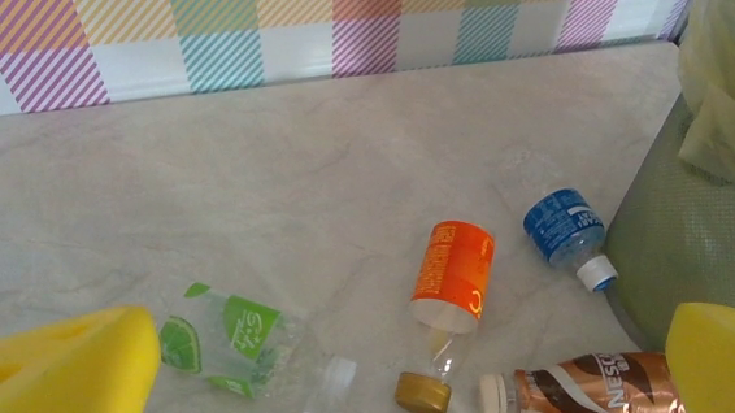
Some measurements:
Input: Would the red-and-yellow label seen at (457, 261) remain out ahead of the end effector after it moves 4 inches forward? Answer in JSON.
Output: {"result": true}
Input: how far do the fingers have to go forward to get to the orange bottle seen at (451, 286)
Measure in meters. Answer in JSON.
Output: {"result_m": 0.244}
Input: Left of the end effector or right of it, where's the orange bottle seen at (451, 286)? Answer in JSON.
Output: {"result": "right"}
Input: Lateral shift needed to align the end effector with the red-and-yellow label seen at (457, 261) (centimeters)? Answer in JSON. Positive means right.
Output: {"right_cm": 4.1}
